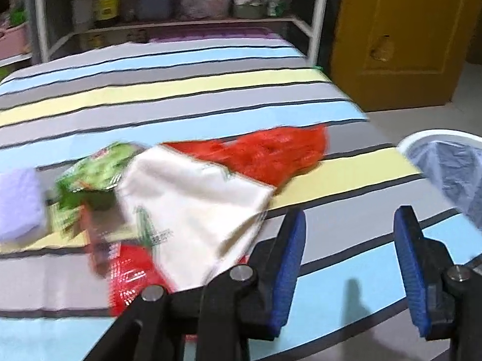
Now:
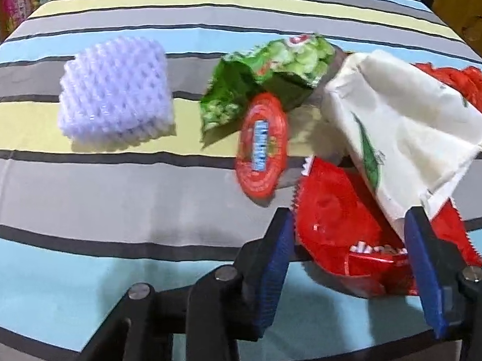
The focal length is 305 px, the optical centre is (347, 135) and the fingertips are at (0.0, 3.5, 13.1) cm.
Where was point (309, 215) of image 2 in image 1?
[119, 286]
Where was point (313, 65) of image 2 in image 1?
[110, 172]
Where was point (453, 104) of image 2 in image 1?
[216, 180]
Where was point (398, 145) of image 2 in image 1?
[185, 221]
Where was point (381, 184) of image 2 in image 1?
[159, 260]
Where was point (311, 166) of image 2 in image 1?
[120, 249]
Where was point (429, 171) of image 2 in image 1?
[211, 240]
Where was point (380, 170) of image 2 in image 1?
[157, 249]
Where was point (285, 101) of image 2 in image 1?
[96, 205]
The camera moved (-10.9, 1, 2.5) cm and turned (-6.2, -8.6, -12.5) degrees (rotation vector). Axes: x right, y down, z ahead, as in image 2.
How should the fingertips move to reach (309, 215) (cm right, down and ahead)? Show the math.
Same point in image 1: (119, 286)
Lens distortion: too large to triangulate
Depth: about 12.1 cm
Right of the camera = (x - centre x) * depth / focal length = (309 - 347) * 12.1 / 305 = -1.5 cm
Down from the camera = (y - centre y) * depth / focal length = (215 - 135) * 12.1 / 305 = 3.2 cm
From the fingertips = (right, down, depth) - fingertips = (-1.5, 3.2, 12.1) - (0.0, 3.5, 13.1) = (-1.5, -0.3, -1.0) cm
If I closed now, would that point be between the fingertips? yes
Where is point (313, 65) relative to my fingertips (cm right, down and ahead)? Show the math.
Same point in image 1: (110, 172)
Lens distortion: too large to triangulate
Depth: about 14.3 cm
Right of the camera = (x - centre x) * depth / focal length = (313 - 347) * 14.3 / 305 = -1.6 cm
Down from the camera = (y - centre y) * depth / focal length = (65 - 135) * 14.3 / 305 = -3.3 cm
From the fingertips = (right, down, depth) - fingertips = (-1.6, -3.3, 14.3) - (0.0, 3.5, 13.1) = (-1.6, -6.8, 1.2) cm
If I closed now, would that point be between the fingertips? no
